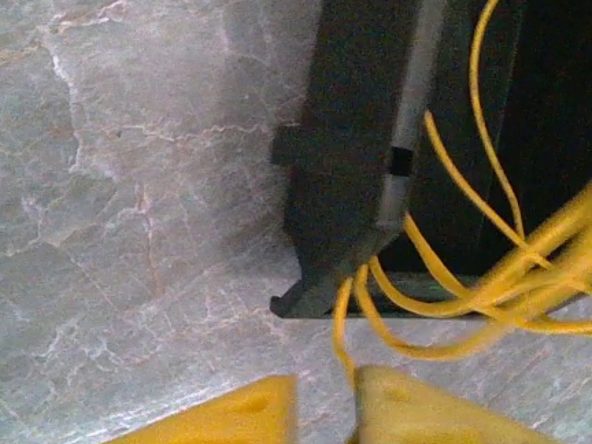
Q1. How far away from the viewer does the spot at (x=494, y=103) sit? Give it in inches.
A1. 9.2 in

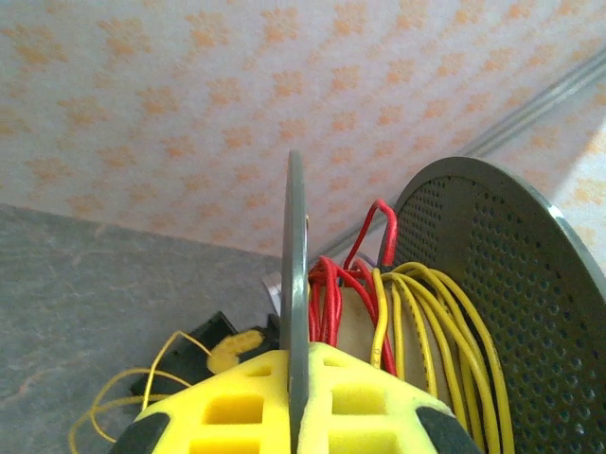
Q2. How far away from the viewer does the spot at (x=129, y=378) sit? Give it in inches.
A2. 22.2 in

